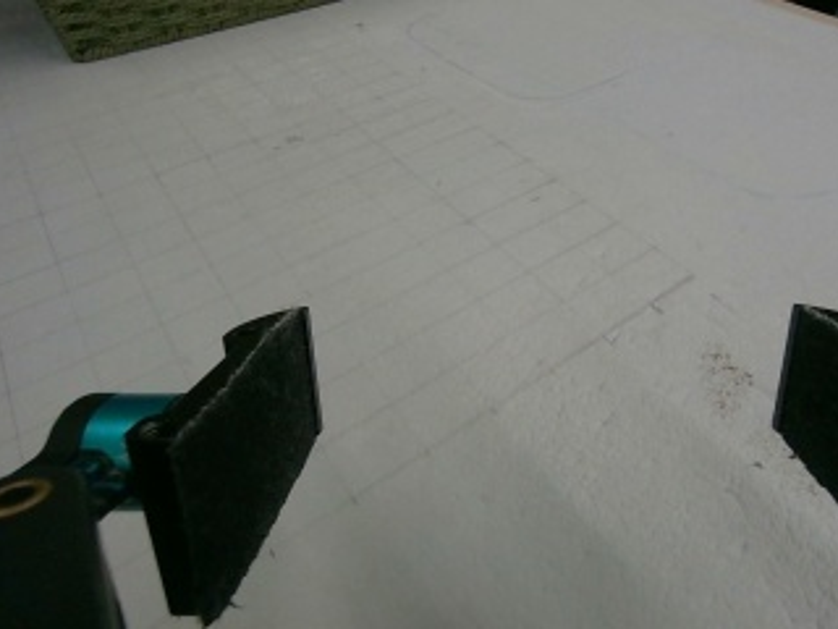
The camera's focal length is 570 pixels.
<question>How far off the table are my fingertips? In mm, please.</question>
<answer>The drop is 61 millimetres.</answer>
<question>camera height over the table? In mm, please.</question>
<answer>It's 148 millimetres up.</answer>
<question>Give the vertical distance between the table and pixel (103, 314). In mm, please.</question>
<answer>It's 0 millimetres up.</answer>
